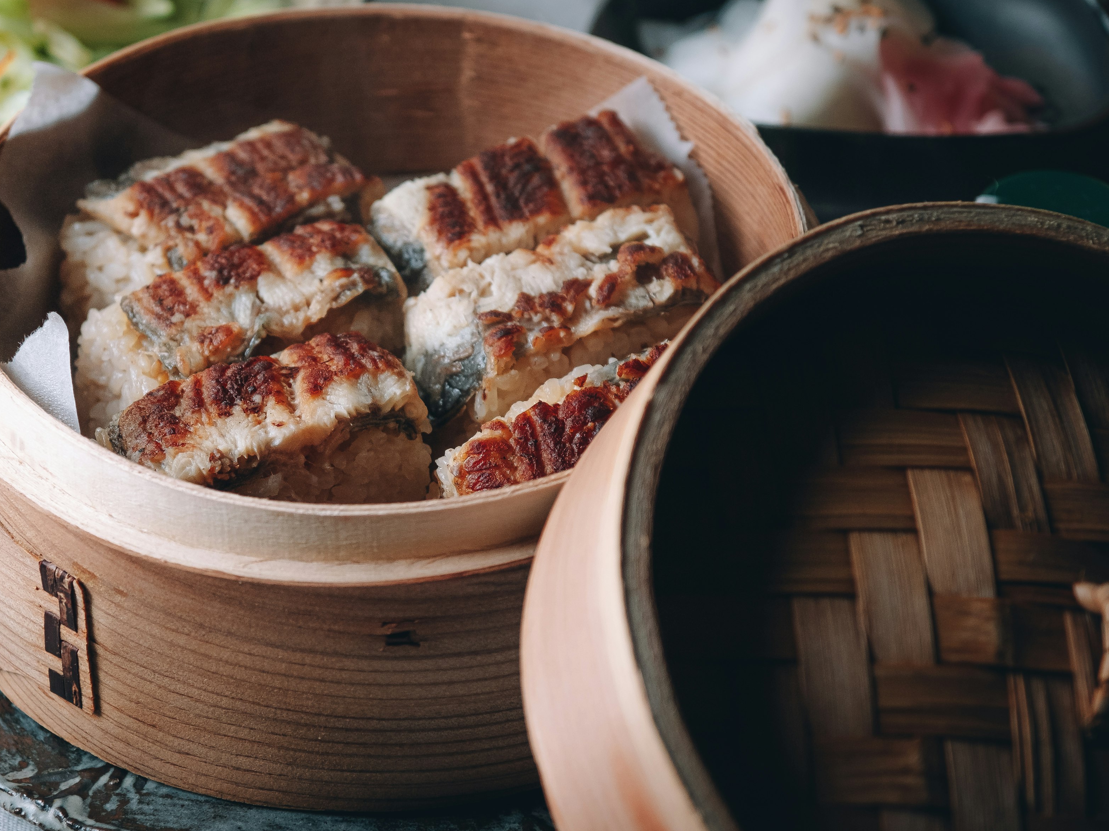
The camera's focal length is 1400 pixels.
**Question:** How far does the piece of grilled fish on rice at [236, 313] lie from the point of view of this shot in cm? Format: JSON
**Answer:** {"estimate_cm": 28.8}

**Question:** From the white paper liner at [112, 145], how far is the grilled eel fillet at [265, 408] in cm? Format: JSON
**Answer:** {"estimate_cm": 10.1}

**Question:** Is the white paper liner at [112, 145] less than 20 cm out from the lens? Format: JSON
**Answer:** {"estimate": false}

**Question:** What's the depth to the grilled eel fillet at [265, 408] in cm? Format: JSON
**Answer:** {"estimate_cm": 26.4}

